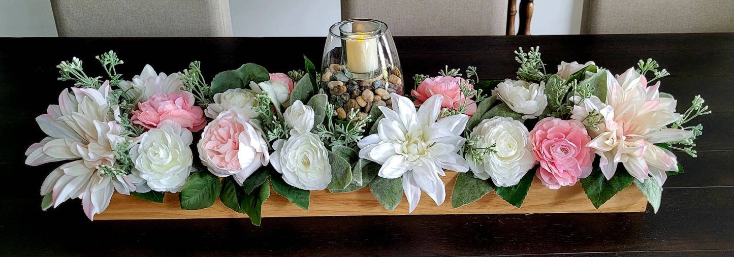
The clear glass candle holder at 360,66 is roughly 111 mm across.
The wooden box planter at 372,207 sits 1210 mm from the camera.
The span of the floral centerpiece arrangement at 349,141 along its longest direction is 911 mm.
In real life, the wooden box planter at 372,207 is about 791 mm long.
